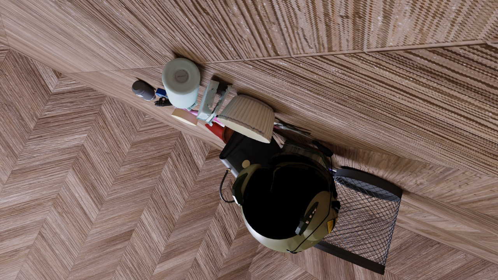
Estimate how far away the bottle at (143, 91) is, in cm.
114.6
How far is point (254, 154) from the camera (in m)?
0.879
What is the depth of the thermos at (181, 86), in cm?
70.2
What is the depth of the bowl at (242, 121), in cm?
70.6
